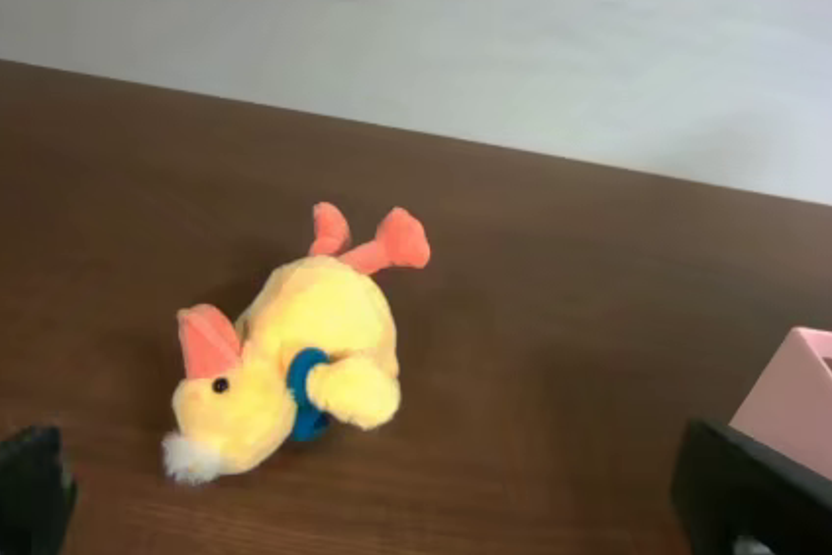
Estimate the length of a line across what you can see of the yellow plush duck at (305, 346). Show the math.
True size ≈ 9.8 cm
Edge pixels: (179, 333), (397, 357)
Size in pixels = √((397 - 179)² + (357 - 333)²) = 219 px
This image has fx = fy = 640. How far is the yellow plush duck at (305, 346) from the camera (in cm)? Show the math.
Depth = focal length · true size / size in pixels = 640 · 9.8 / 219 = 28.6 cm
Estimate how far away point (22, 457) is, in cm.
8.3
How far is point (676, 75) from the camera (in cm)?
57.4
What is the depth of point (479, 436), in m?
0.309
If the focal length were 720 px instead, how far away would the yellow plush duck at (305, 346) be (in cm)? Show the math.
Depth = focal length · true size / size in pixels = 720 · 9.8 / 219 = 32.2 cm
